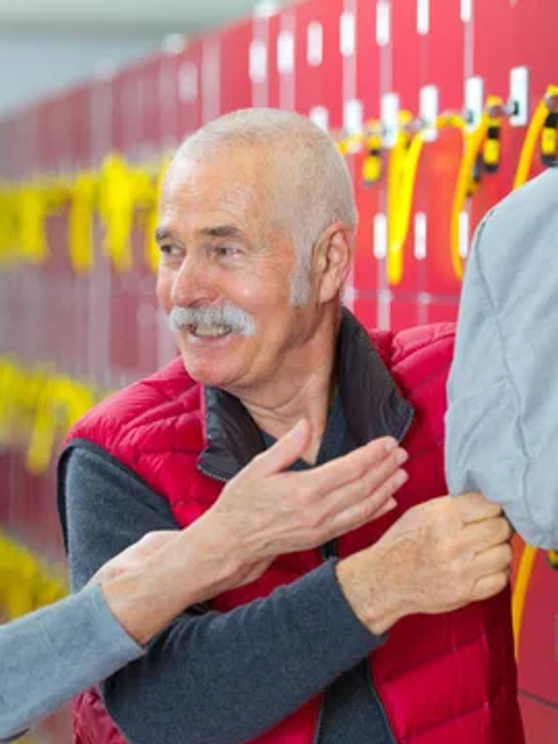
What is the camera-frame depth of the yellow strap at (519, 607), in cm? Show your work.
Opposite edges: (535, 548), (515, 656)
Physical span parallel to the image plane: about 17.8 cm
Span in the image = sqrt((535 - 515)^2 + (656 - 548)^2) = 110 px
Focal length: about 1740 px
Distance = focal length * physical span / span in the image = 1740 * 17.8 / 110 = 281.6 cm
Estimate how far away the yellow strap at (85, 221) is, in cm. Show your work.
Opposite edges: (85, 171), (79, 272)
Physical span parallel to the image plane: about 34.4 cm
Span in the image = sqrt((85 - 79)^2 + (272 - 171)^2) = 101 px
Distance = focal length * physical span / span in the image = 1740 * 34.4 / 101 = 592.6 cm
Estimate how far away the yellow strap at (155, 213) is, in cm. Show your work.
Opposite edges: (167, 153), (152, 273)
Physical span parallel to the image plane: about 34.5 cm
Span in the image = sqrt((167 - 152)^2 + (273 - 153)^2) = 121 px
Distance = focal length * physical span / span in the image = 1740 * 34.5 / 121 = 496.1 cm
